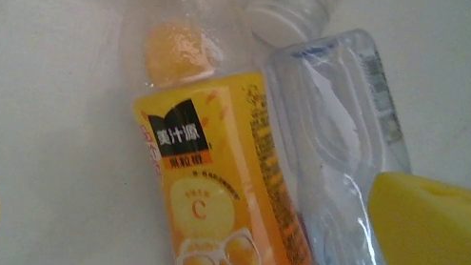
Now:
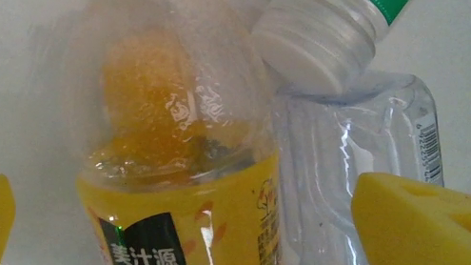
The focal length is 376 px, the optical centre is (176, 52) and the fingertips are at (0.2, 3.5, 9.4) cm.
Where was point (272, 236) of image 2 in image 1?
[262, 127]
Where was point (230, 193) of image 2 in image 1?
[227, 86]
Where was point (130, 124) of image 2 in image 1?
[164, 56]
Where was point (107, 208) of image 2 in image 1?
[153, 105]
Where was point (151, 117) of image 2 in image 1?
[176, 48]
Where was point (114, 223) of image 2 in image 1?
[158, 114]
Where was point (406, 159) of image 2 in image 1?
[356, 79]
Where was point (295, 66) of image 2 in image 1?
[274, 27]
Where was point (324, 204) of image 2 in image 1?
[309, 138]
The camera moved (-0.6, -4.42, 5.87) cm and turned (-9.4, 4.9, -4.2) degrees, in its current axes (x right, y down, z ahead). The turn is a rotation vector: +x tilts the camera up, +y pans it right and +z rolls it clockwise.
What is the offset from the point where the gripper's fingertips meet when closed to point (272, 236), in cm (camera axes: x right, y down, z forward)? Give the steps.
Same point in image 1: (262, 127)
Lens distortion: small
With the camera's turn undone = (262, 127) rotated by (9.4, -4.9, 4.2) degrees = (224, 68)
Shift in y = 68 - 236 = -168 px
Pixels from centre = 68 - 52 = 16 px
Depth = (focal length · move down - pixels from centre · move ahead) / shift = (376 · (-4.42) - 16 · 5.87) / (-168) = (-1661.92 - 93.92) / (-168) = -1755.84 / (-168) = 10.5 cm
Right of the camera = (x - centre x) · depth / focal length = (272 - 176) · 10.5 / 376 = 2.7 cm
Down from the camera = (y - centre y) · depth / focal length = (236 - 52) · 10.5 / 376 = 5.1 cm
Offset = (right, down, depth) - fingertips = (2.7, 5.1, 10.5) - (0.2, 3.5, 9.4) = (2.5, 1.6, 1.1) cm
Is that point where the fingertips would close? no
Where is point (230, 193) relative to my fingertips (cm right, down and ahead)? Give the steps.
Same point in image 1: (227, 86)
Lens distortion: small
With the camera's turn undone = (227, 86) rotated by (9.4, -4.9, 4.2) degrees = (194, 27)
Shift in y = 27 - 193 = -166 px
Pixels from centre = 27 - 52 = -25 px
Depth = (focal length · move down - pixels from centre · move ahead) / shift = (376 · (-4.42) - (-25) · 5.87) / (-166) = (-1661.92 - (-146.75)) / (-166) = -1515.17 / (-166) = 9.1 cm
Right of the camera = (x - centre x) · depth / focal length = (230 - 176) · 9.1 / 376 = 1.3 cm
Down from the camera = (y - centre y) · depth / focal length = (193 - 52) · 9.1 / 376 = 3.4 cm
Offset = (right, down, depth) - fingertips = (1.3, 3.4, 9.1) - (0.2, 3.5, 9.4) = (1.1, -0.1, -0.3) cm
Is that point where the fingertips would close? yes
